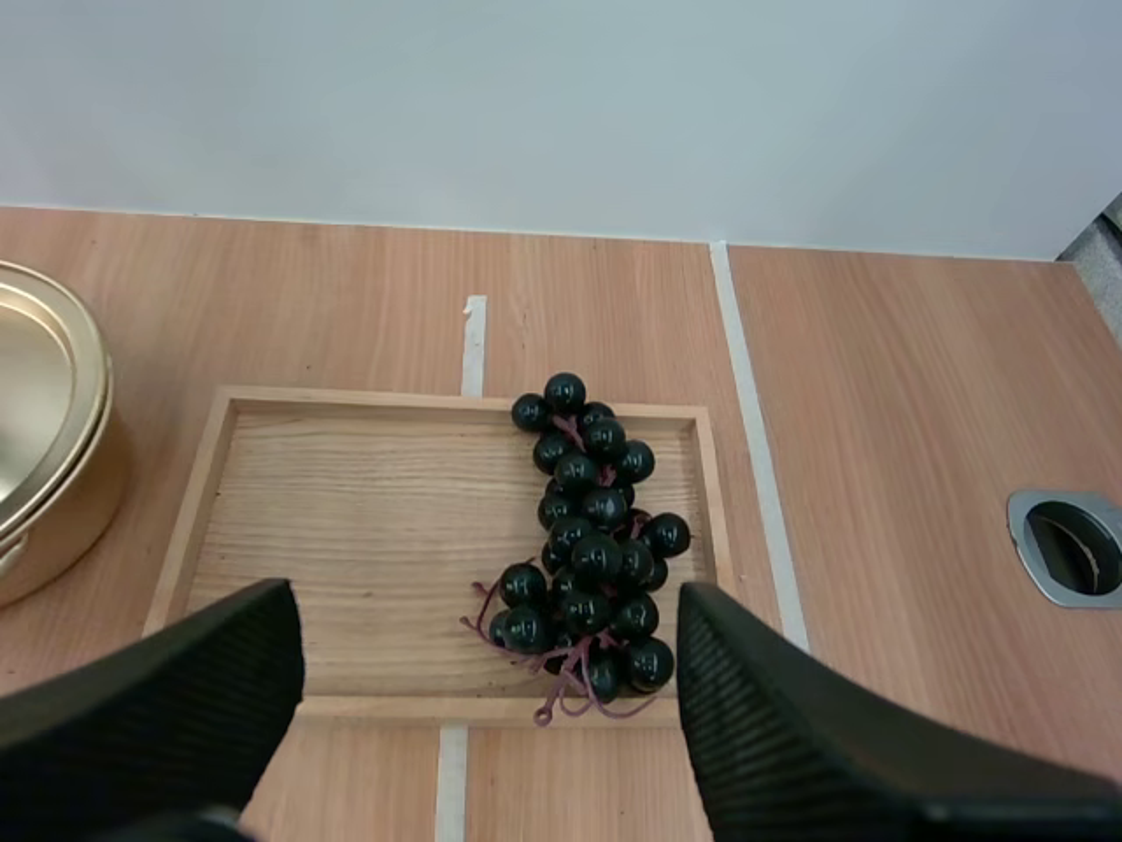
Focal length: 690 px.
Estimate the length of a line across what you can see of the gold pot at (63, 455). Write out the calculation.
Actual span ≈ 12.8 cm
Edges: (63, 288), (63, 569)
Apparent span = 569 - 288 = 281 px
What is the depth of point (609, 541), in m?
0.281
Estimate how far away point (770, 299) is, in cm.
45.2
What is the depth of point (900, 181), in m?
0.436
